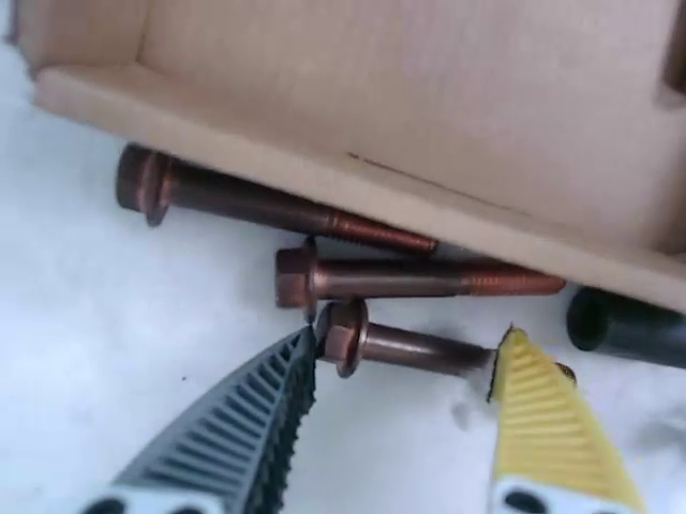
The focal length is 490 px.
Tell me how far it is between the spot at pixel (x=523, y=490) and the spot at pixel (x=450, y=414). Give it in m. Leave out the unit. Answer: 0.07
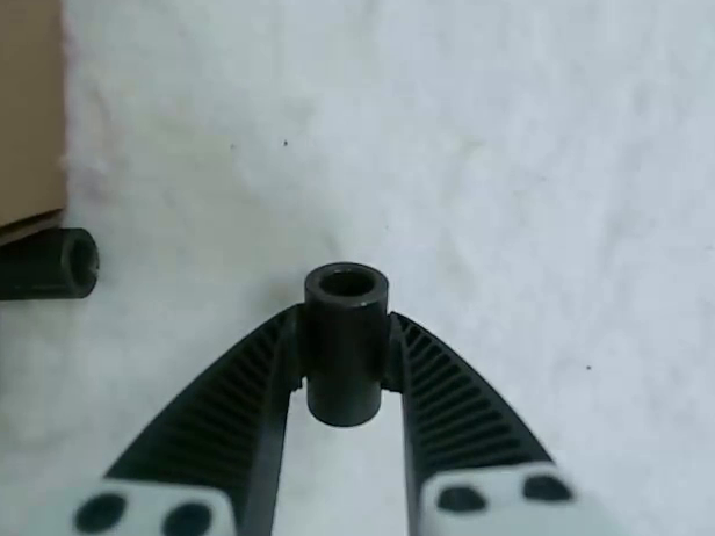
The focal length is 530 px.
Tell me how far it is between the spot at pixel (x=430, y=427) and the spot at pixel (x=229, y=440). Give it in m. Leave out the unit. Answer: 0.03
